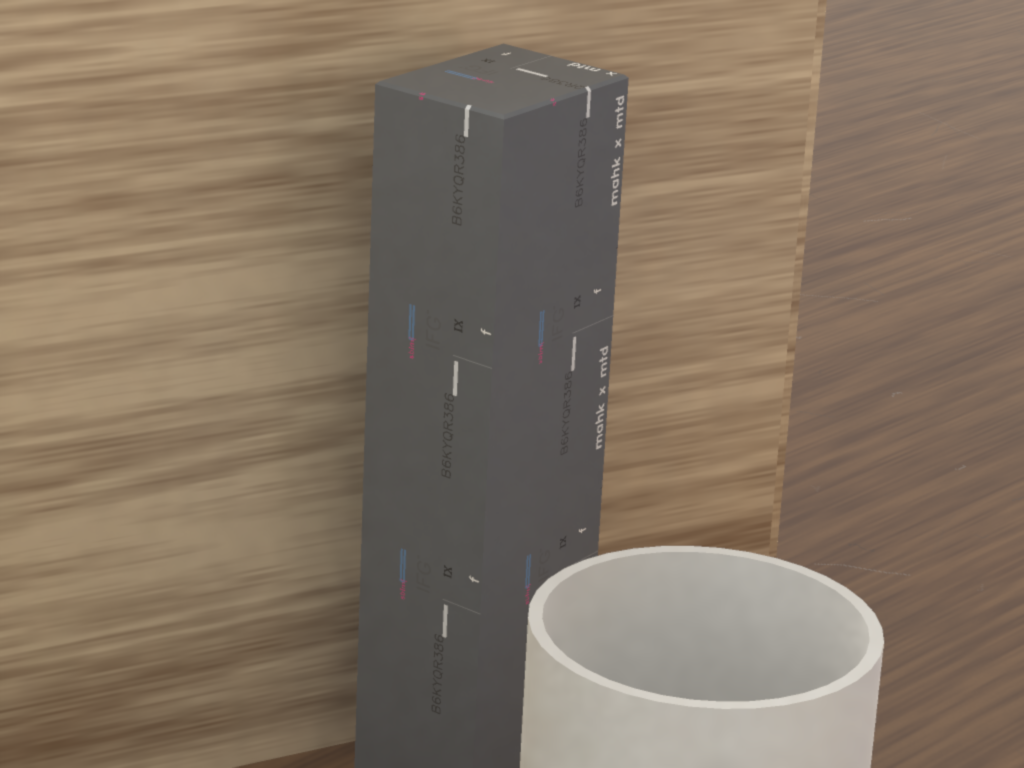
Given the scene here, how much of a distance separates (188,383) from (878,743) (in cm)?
21.4

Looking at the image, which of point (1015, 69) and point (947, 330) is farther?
point (1015, 69)

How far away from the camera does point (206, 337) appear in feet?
2.289

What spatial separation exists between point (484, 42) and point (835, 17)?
2.599 ft

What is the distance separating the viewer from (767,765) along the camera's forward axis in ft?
1.936

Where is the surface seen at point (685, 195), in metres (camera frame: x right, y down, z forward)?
(0.045, -0.049, 0.751)

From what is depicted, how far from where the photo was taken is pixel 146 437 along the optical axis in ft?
2.296

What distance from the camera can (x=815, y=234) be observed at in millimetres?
1158

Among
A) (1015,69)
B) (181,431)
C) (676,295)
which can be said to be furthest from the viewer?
(1015,69)

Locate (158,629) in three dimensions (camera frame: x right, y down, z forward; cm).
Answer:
(-8.8, 6.1, 72.1)

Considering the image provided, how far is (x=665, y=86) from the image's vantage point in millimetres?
736

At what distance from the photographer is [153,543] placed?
71.1 centimetres

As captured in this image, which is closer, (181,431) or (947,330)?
(181,431)

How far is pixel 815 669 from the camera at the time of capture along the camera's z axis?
646 millimetres

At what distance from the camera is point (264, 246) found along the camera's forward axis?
697 millimetres

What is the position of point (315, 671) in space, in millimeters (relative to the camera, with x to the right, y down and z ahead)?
(-51, 74, 749)

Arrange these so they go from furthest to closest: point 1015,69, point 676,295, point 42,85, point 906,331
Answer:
point 1015,69, point 906,331, point 676,295, point 42,85

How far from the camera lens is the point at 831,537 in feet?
2.934

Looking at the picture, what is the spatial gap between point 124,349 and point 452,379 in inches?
3.15

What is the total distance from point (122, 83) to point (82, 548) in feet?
0.382

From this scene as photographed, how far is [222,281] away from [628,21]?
0.122 metres

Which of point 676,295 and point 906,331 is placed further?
point 906,331

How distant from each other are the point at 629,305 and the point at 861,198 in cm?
46.6
